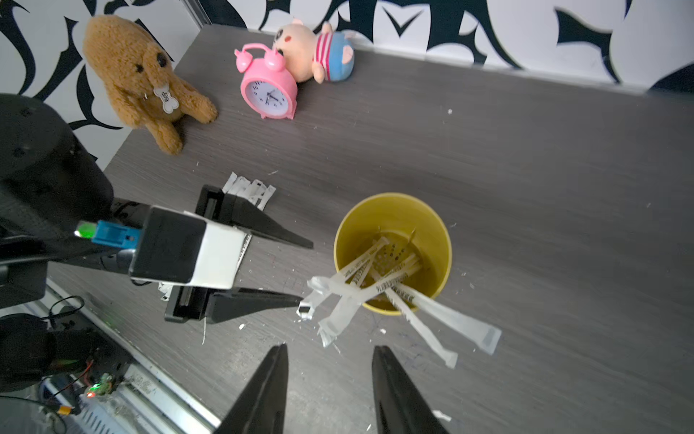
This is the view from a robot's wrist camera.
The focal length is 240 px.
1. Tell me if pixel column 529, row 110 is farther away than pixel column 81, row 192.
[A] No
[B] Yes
B
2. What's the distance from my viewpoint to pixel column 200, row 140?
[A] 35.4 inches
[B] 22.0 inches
B
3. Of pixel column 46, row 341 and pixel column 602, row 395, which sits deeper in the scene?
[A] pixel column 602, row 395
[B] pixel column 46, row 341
B
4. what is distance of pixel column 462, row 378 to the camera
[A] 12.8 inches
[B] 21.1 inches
A
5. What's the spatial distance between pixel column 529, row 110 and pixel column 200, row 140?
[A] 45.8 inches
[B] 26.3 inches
B
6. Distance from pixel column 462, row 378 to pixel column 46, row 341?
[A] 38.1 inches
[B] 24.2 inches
B
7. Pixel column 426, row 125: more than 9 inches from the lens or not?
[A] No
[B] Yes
B
